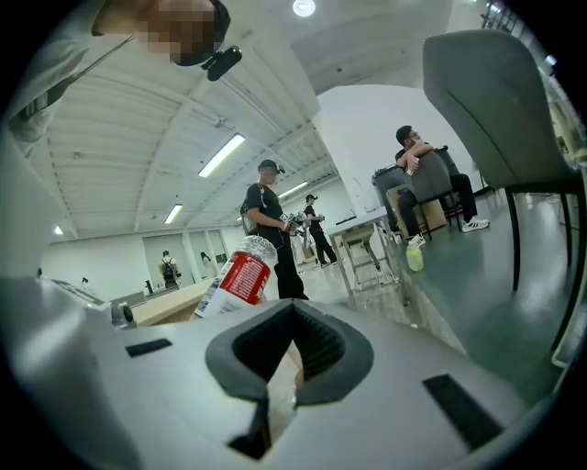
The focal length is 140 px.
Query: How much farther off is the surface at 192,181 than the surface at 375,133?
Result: 0.82 meters
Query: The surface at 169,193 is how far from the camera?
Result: 2.64 meters
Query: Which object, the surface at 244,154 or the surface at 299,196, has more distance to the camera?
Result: the surface at 299,196
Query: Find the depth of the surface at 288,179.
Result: 4.48 meters
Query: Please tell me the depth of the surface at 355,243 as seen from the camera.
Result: 4.01 meters
